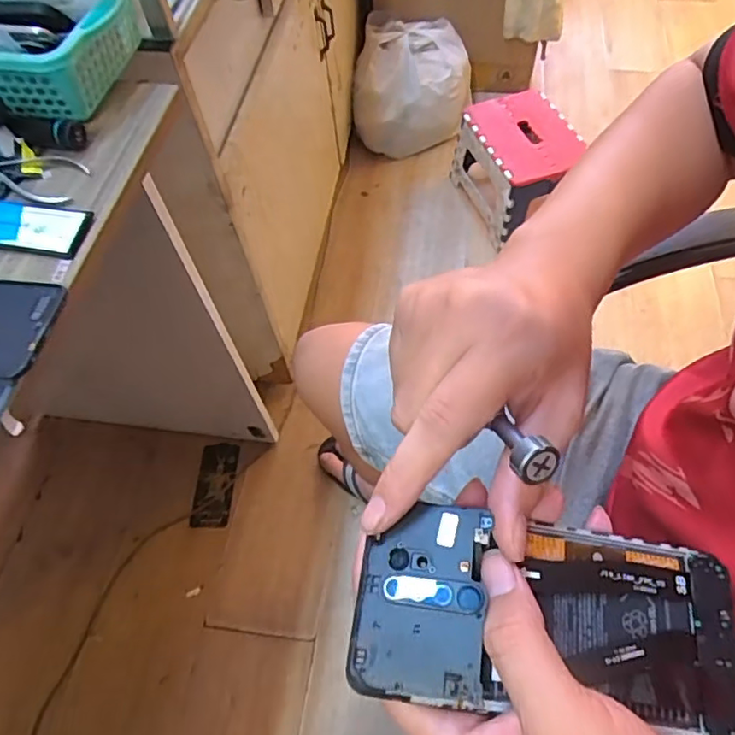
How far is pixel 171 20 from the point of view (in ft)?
1.947

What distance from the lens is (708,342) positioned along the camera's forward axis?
1240 millimetres

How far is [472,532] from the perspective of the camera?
9.35 inches

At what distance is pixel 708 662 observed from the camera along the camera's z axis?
9.36 inches

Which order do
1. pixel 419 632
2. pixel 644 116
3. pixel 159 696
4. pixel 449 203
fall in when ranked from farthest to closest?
pixel 449 203 → pixel 159 696 → pixel 644 116 → pixel 419 632

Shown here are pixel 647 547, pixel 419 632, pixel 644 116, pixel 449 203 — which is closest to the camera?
pixel 419 632

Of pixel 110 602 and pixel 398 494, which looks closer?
pixel 398 494

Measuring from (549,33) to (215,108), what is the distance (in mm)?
893

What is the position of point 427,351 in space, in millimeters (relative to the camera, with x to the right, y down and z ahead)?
(26, -7, 247)

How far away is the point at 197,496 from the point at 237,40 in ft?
3.301

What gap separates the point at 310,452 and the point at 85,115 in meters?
0.758

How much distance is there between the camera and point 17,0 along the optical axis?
0.472 metres

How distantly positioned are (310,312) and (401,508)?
3.707 feet

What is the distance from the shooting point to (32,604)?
1058 mm

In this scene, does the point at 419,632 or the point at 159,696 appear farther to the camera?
the point at 159,696

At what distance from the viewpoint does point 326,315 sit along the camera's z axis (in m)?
1.340

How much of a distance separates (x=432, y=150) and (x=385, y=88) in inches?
8.20

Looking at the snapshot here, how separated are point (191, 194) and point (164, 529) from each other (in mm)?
642

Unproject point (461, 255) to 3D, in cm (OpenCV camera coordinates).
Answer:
(22.4, -26.9, 137.1)

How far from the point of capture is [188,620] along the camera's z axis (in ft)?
3.348

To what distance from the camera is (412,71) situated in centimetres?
139.0

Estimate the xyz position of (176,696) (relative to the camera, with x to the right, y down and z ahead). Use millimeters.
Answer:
(-299, 517, 972)
